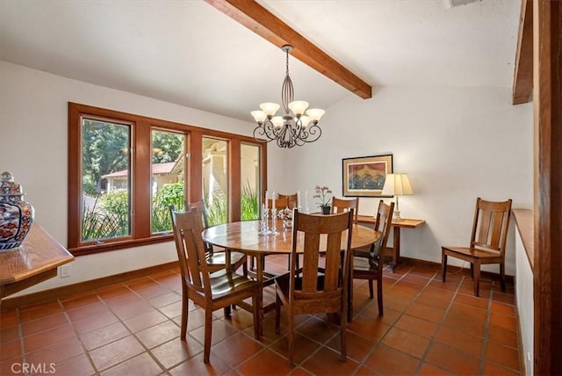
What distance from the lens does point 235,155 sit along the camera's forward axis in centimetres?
461

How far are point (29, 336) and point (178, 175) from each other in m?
2.36

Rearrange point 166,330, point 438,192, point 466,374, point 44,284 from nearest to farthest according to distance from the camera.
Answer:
1. point 466,374
2. point 166,330
3. point 44,284
4. point 438,192

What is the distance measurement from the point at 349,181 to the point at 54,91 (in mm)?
4207

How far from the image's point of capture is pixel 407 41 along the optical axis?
2635 millimetres

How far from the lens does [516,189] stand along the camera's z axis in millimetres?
3152

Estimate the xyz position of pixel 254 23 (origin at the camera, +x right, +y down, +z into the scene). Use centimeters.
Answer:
(-23, -143, 223)

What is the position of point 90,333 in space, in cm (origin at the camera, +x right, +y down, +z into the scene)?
(-160, 122, 215)

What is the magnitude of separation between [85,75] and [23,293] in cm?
236

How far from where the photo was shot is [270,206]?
4.40 m

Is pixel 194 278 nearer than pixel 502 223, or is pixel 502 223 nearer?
pixel 194 278

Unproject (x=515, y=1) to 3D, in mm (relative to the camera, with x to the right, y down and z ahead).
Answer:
(1656, -1321, 1813)

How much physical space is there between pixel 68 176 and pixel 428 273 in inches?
184

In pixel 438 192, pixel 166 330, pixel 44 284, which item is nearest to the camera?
pixel 166 330

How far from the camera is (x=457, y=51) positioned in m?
2.66

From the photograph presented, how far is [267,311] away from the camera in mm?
2211

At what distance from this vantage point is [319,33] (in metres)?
2.67

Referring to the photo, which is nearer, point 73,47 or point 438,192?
point 73,47

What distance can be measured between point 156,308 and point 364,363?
1.99 m

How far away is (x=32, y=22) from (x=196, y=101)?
73.6 inches

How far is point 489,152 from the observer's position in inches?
130

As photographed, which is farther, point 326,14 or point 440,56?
point 440,56

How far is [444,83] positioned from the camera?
3.53m
